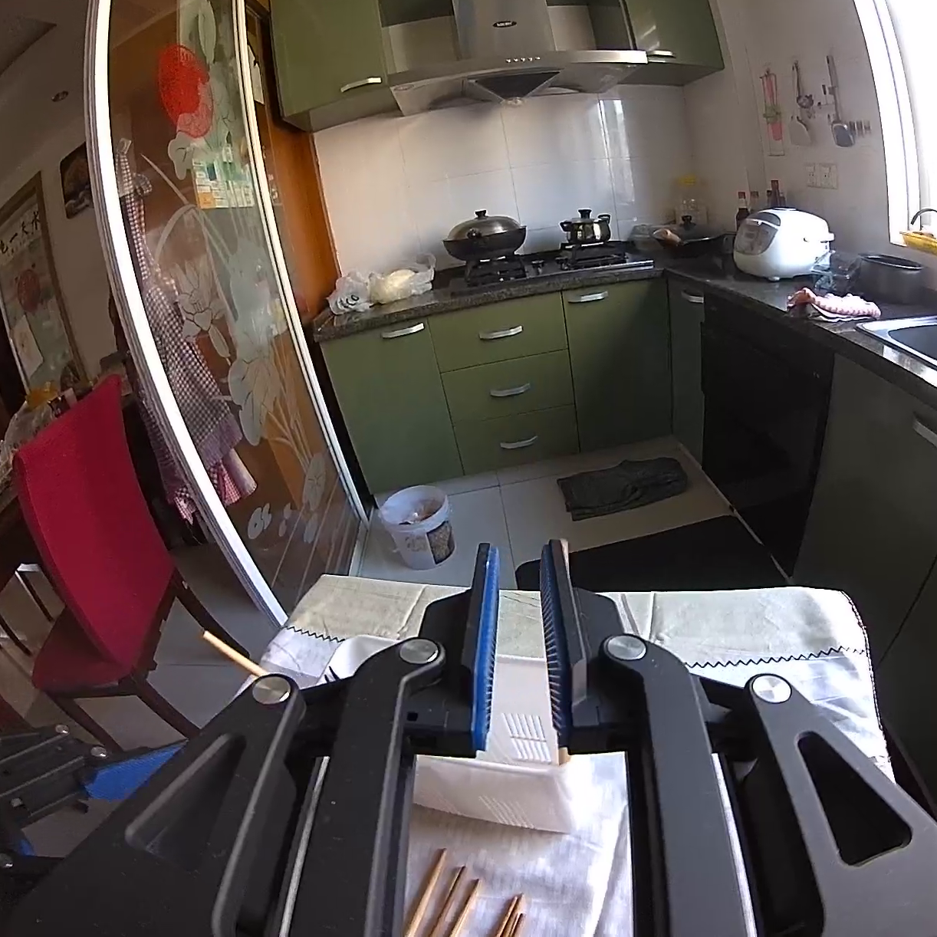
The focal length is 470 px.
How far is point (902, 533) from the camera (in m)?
0.662
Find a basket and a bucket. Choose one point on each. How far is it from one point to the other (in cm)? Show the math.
Basket: pixel (509, 784), depth ≈ 18.0 cm
Bucket: pixel (422, 527), depth ≈ 148.4 cm
Offset across the image ≈ 30.6 cm
Depth offset = 148.4 - 18.0 = 130.4 cm
Total distance = √(offset across the image² + depth offset²) = √(30.6² + 130.4²) = 133.9 cm
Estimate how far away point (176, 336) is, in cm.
75.6
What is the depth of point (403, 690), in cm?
6.6
